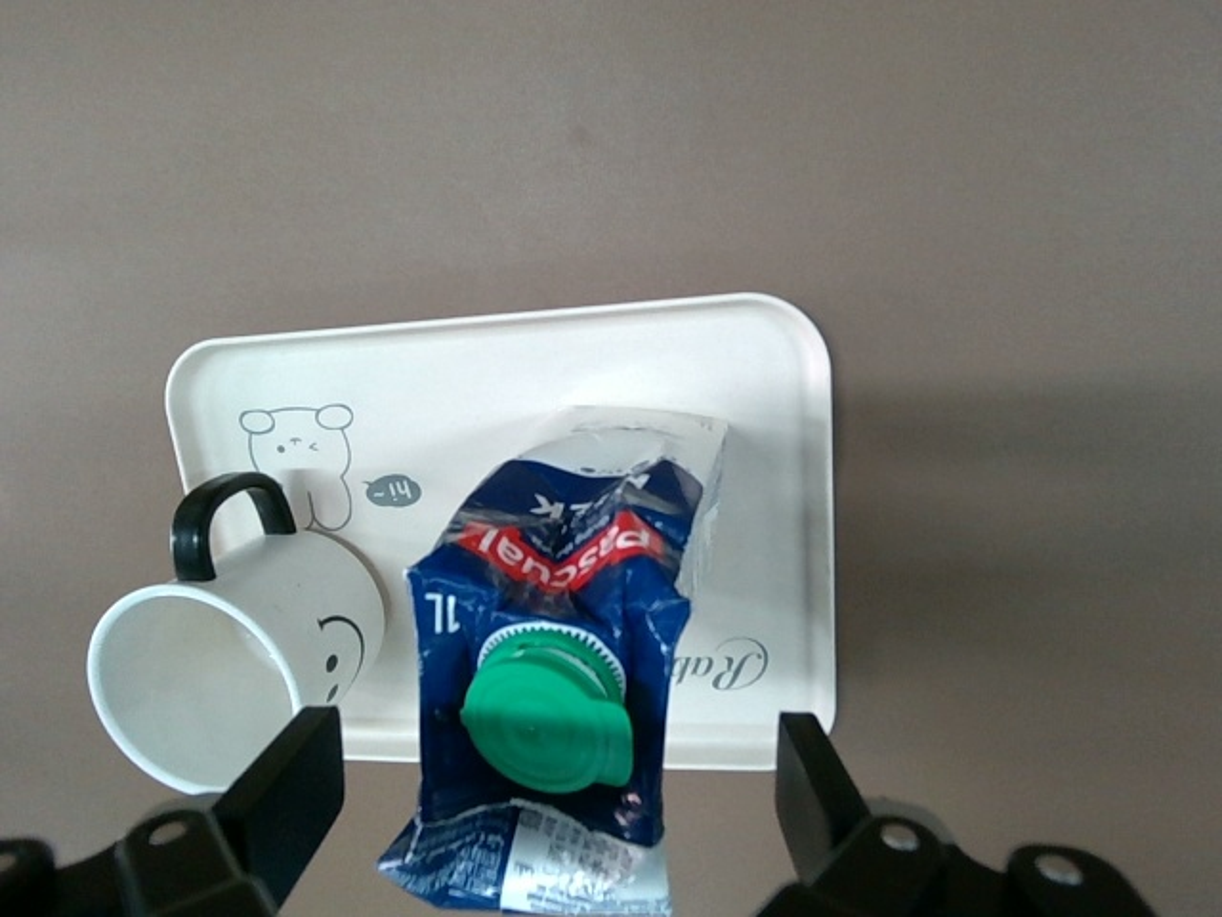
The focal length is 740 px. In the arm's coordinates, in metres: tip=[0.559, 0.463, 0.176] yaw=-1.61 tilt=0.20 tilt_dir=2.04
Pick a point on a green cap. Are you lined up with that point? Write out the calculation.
Green cap: at (552, 719)
Spot straight below the gripper: (567, 730)
Offset right in the image ≈ 0.002 m
Offset up in the image ≈ 0.015 m
Image right, in the arm's axes = (cos(yaw), sin(yaw)) = (cos(-1.61), sin(-1.61)) = (-0.039, -0.999)
Image up, in the arm's axes = (-sin(yaw), cos(yaw)) = (0.999, -0.039)
Move = offset right · image right + offset up · image up = 0.002 · (-0.039, -0.999) + 0.015 · (0.999, -0.039) = (0.015, -0.003) m
Target = tip + move = (0.559, 0.463) + (0.015, -0.003) = (0.574, 0.460) m
Length of the move = √(0.015² + (-0.003)²) = 0.015 m
Lined up (within 0.02 m)? 0.015 < 0.02, so yes
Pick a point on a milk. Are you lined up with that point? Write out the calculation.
Milk: at (564, 572)
Spot straight below the gripper: (567, 730)
Offset right in the image ≈ -0.001 m
Offset up in the image ≈ 0.033 m
Image right, in the arm's axes = (cos(yaw), sin(yaw)) = (cos(-1.61), sin(-1.61)) = (-0.039, -0.999)
Image up, in the arm's axes = (-sin(yaw), cos(yaw)) = (0.999, -0.039)
Move = offset right · image right + offset up · image up = -0.001 · (-0.039, -0.999) + 0.033 · (0.999, -0.039) = (0.033, 0.000) m
Target = tip + move = (0.559, 0.463) + (0.033, 0.000) = (0.592, 0.463) m
Length of the move = √(0.033² + 0.000²) = 0.033 m
Lined up (within 0.02 m)? 0.033 ≥ 0.02, so no
